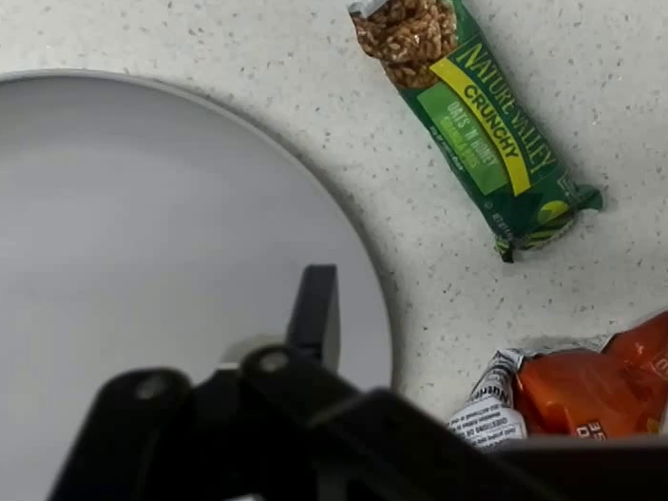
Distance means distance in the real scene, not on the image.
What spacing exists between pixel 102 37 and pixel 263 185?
0.297 ft

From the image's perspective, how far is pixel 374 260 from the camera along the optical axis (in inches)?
12.86

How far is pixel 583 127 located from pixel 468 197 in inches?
2.37

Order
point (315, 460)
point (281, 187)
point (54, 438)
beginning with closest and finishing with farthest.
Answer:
1. point (315, 460)
2. point (281, 187)
3. point (54, 438)

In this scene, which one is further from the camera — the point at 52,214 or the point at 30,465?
the point at 30,465

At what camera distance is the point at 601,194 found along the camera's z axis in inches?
12.26

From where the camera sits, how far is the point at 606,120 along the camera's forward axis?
299 mm

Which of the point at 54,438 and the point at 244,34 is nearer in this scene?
the point at 244,34

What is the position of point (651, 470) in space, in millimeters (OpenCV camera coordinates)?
(41, 28, 87)

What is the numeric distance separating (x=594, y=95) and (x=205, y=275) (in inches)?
7.64

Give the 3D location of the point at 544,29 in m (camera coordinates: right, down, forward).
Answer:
(0.091, -0.095, 0.287)

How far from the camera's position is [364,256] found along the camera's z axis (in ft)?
1.026

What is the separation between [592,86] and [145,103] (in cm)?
19.2

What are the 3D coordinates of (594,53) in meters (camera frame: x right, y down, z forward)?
(0.113, -0.086, 0.289)

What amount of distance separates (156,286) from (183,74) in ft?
0.323

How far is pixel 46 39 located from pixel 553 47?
8.44 inches

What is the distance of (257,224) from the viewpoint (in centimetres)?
31.7

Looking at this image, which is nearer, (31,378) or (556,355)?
(556,355)

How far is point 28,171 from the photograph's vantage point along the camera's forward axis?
0.313m

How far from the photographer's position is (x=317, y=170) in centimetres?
31.2

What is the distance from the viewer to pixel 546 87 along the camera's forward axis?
0.970 ft

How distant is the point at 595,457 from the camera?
90 millimetres

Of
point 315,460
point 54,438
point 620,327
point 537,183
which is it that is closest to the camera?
point 315,460
